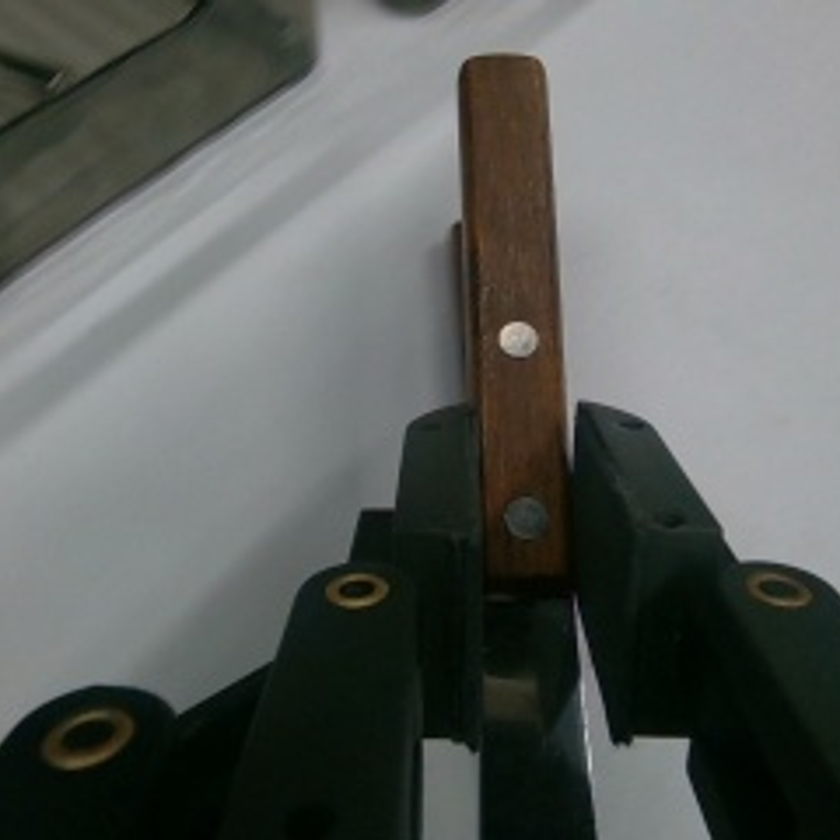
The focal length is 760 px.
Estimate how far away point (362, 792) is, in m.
0.048
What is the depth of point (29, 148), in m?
0.146
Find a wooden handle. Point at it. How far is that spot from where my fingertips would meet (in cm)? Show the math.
Where the fingertips would meet: at (519, 470), depth ≈ 11.4 cm
Wooden handle: at (509, 229), depth ≈ 9.8 cm
Forward = object depth - fingertip depth = 9.8 - 11.4 = -1.6 cm
Right of the fingertips ≈ -0.3 cm
Down from the fingertips ≈ -3.2 cm
Straight-line distance = sqrt(forward^2 + right^2 + down^2) = sqrt((-1.6)^2 + (-0.3)^2 + (-3.2)^2) = 3.6 cm
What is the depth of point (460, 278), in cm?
17.3
